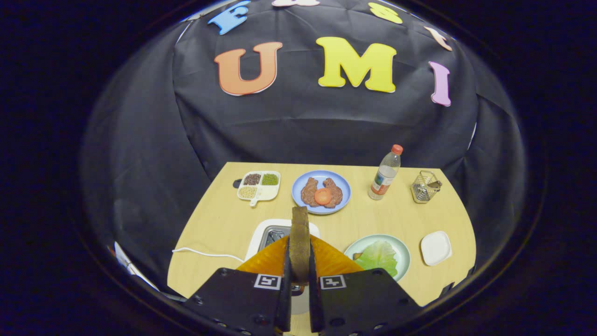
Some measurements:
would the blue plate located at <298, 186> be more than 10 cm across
yes
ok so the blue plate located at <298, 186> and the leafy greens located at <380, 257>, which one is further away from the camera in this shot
the blue plate
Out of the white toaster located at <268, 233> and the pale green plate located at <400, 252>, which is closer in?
the white toaster
